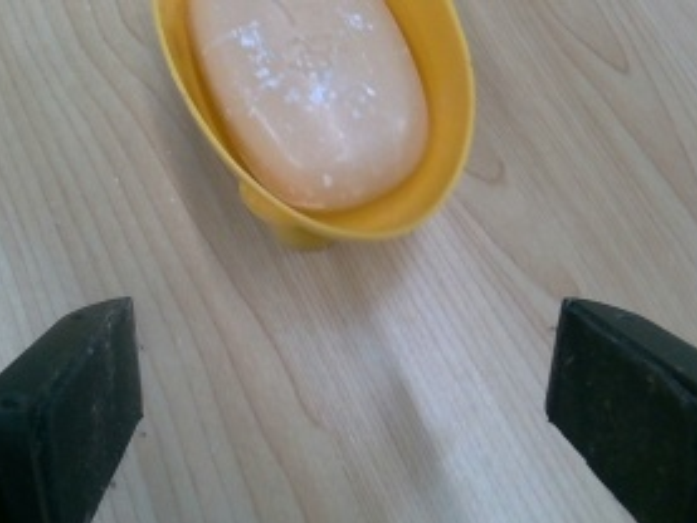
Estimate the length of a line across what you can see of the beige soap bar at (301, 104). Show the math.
True size ≈ 5.6 cm
Edge pixels: (217, 104), (423, 104)
Apparent size = 423 − 217 = 206 px
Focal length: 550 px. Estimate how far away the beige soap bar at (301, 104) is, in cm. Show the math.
Distance from the camera = focal length × true size ÷ apparent size = 550 × 5.6 ÷ 206 = 15.0 cm
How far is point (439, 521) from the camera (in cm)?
16.7
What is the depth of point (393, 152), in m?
0.146
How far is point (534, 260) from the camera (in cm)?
18.4
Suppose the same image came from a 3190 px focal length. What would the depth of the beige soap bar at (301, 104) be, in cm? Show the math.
Distance from the camera = focal length × true size ÷ apparent size = 3190 × 5.6 ÷ 206 = 86.7 cm
